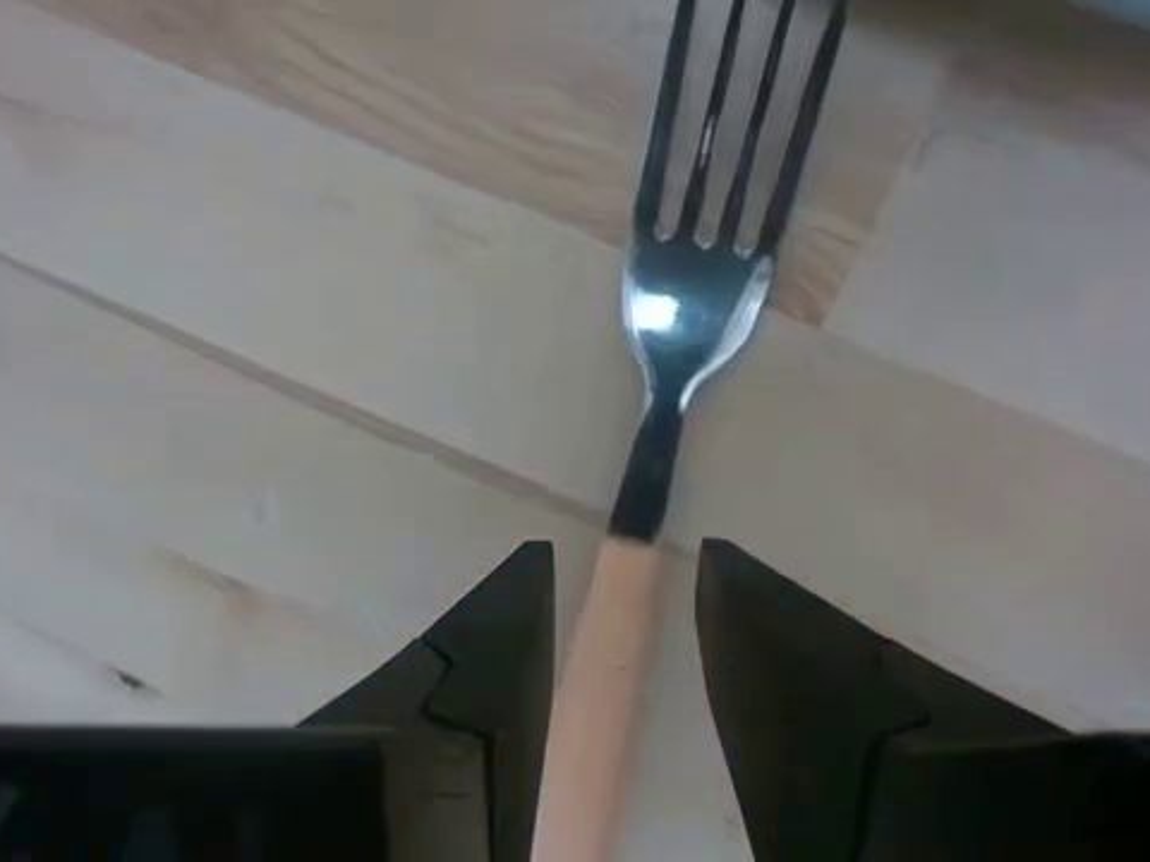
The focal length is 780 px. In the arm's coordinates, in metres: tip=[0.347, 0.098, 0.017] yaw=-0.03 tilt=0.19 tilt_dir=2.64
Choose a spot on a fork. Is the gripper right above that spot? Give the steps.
Fork: at (695, 278)
Where the gripper would land: (640, 501)
Offset right in the image ~ 0.007 m
Offset up in the image ~ 0.037 m
Image right, in the arm's axes = (cos(yaw), sin(yaw)) = (cos(-0.03), sin(-0.03)) = (1.000, -0.030)
Image up, in the arm's axes = (-sin(yaw), cos(yaw)) = (0.030, 1.000)
Move = offset right * image right + offset up * image up = 0.007 * (1.000, -0.030) + 0.037 * (0.030, 1.000) = (0.008, 0.037) m
Target = tip + move = (0.347, 0.098) + (0.008, 0.037) = (0.355, 0.135) m
Distance to move = sqrt(0.008**2 + 0.037**2) = 0.038 m
Lined up (within 0.02 m)? 0.038 >= 0.02, so no
